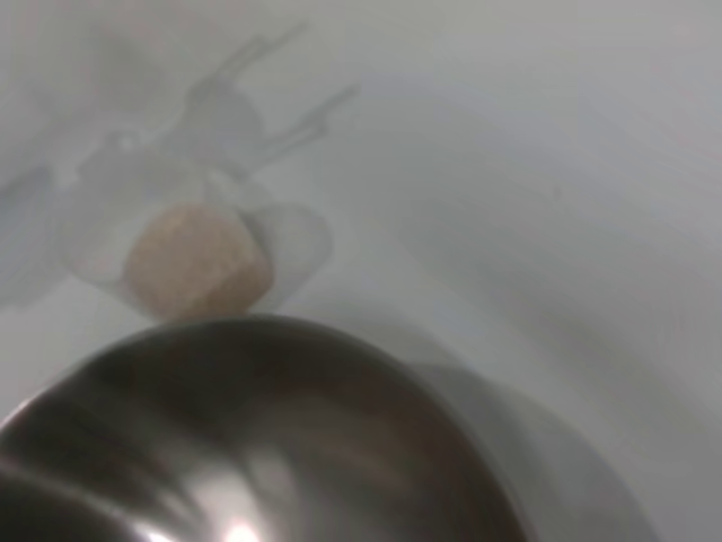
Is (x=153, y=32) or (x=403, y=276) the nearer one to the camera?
(x=403, y=276)

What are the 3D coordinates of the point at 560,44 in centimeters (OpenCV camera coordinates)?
(9.6, -11.5, 34.7)

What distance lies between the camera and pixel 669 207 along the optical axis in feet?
0.953

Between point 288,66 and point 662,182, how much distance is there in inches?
8.62

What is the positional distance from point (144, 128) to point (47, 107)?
0.318 ft

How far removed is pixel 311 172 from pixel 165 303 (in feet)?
0.336

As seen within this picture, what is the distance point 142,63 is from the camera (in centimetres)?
45.3

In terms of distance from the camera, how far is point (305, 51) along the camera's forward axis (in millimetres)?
403

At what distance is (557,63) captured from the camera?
0.342 m

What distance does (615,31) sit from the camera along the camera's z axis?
341mm

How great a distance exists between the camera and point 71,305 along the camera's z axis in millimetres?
379

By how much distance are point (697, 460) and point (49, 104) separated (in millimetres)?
444

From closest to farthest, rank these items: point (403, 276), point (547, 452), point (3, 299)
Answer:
point (547, 452)
point (403, 276)
point (3, 299)

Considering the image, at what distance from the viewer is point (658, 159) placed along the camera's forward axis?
30.2 cm

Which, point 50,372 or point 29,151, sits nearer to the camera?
point 50,372

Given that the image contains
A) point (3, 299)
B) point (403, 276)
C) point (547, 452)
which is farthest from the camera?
point (3, 299)

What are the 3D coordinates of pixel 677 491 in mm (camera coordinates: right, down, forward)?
(107, 76, 238)

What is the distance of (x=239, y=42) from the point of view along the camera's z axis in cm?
42.6

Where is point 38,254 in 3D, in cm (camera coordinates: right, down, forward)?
(-19.5, -1.1, 40.8)

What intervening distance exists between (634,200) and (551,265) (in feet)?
0.152

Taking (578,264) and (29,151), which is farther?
(29,151)

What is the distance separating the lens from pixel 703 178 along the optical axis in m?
0.293

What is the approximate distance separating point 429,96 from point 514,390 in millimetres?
164
